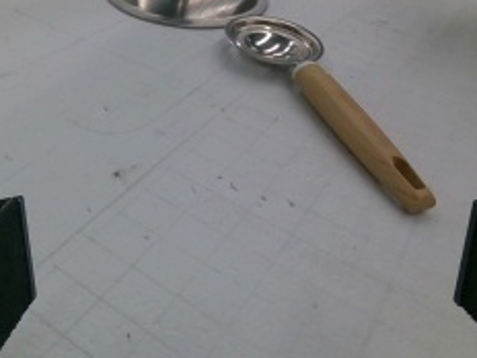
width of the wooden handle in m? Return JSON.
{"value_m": 0.019}

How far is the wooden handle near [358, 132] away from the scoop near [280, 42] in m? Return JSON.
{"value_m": 0.123}

